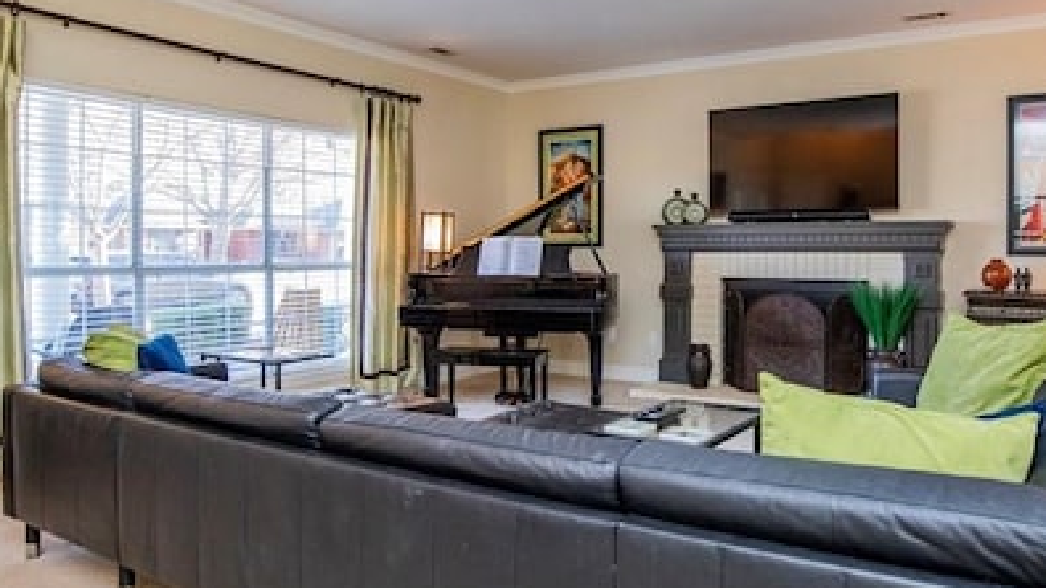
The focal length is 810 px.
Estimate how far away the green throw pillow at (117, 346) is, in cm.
297.8
